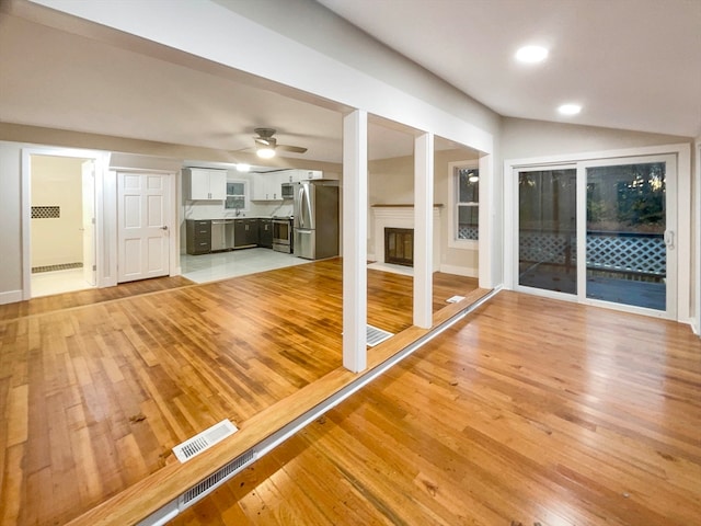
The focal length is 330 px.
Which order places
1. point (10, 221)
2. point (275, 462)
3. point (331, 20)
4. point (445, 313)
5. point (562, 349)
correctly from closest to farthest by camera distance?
1. point (275, 462)
2. point (331, 20)
3. point (562, 349)
4. point (445, 313)
5. point (10, 221)

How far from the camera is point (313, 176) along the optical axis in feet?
27.1

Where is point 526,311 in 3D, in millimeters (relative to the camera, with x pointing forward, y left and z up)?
(3992, -2113, -586)

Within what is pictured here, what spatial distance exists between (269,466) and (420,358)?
1.53 meters

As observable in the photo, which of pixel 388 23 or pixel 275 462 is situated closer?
pixel 275 462

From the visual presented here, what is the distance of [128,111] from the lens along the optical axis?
336 cm

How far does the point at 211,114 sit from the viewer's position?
350 cm

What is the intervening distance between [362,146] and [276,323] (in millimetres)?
2173

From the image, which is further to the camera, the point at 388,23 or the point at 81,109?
the point at 81,109

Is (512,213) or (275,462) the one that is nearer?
(275,462)

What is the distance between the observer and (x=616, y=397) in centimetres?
221

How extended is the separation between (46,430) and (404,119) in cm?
319

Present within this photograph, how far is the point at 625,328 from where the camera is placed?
11.2 feet

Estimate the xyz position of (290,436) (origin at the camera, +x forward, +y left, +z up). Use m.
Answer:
(1.89, 0.34, -0.99)

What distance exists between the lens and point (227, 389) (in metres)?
2.32

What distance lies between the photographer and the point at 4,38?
1960 mm

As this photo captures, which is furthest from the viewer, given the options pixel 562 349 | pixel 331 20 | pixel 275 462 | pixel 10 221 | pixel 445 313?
pixel 10 221

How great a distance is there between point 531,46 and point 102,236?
6172 millimetres

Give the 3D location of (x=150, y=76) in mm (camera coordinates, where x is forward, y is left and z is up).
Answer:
(2537, 1527, 1427)

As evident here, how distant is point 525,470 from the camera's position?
5.31 ft

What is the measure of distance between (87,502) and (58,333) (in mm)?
2667

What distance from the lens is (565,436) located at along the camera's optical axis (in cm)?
185

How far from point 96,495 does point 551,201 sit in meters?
5.28
